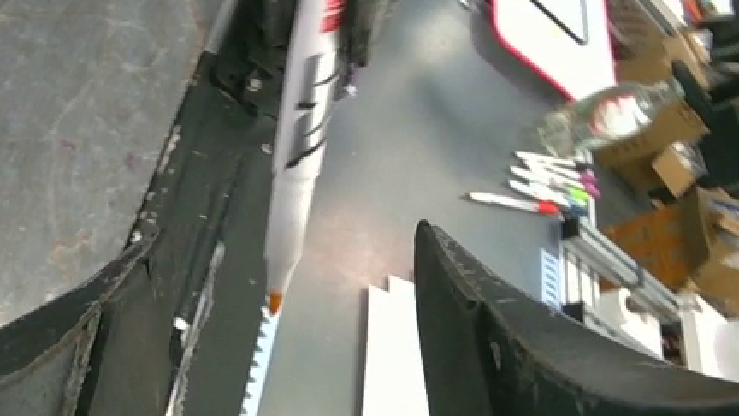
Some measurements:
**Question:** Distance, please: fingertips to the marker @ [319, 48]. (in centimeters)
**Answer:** 4.4 cm.

